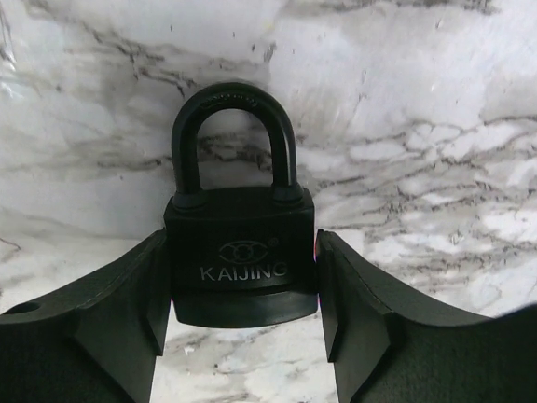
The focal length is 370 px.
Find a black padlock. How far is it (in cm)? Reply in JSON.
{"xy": [240, 242], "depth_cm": 12.3}
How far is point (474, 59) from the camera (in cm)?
13.3
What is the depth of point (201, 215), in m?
0.12
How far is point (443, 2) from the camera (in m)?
0.12
